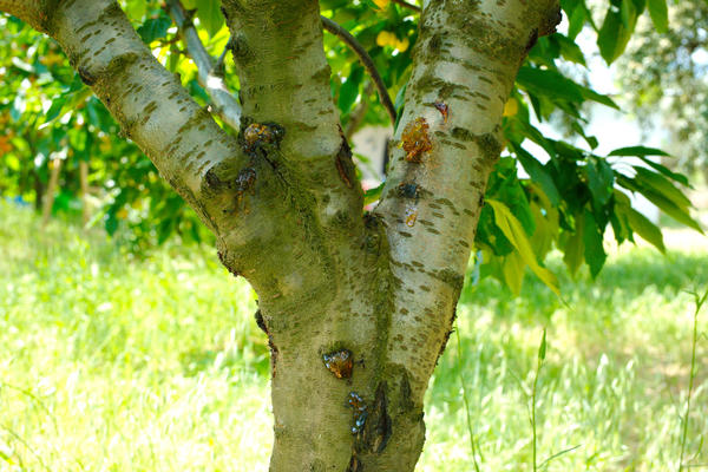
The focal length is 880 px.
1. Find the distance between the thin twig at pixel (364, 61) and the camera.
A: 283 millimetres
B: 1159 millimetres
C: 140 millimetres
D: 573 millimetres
B
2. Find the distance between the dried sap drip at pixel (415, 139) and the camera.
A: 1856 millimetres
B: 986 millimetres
B
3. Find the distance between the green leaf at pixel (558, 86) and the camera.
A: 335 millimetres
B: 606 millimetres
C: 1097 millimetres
C
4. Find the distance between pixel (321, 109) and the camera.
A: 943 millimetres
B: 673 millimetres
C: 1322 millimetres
A
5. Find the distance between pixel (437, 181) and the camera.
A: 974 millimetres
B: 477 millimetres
A
